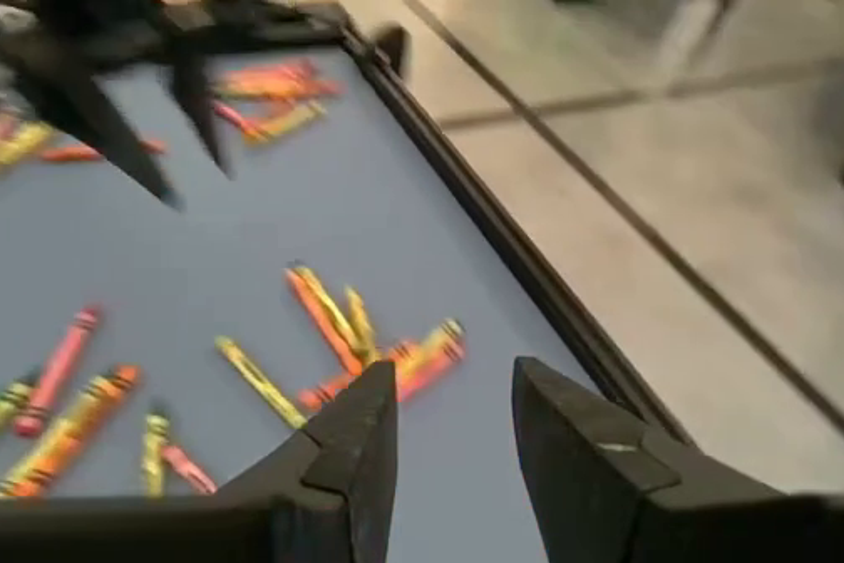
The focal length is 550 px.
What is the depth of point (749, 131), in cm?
238.5
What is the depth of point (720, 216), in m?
1.947
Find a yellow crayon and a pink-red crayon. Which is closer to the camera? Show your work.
Yellow crayon: pixel (228, 349), depth: about 33.7 cm
Pink-red crayon: pixel (30, 418), depth: about 29.4 cm
Comparison: 29.4 < 33.7
Answer: pink-red crayon
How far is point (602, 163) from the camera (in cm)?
205.6
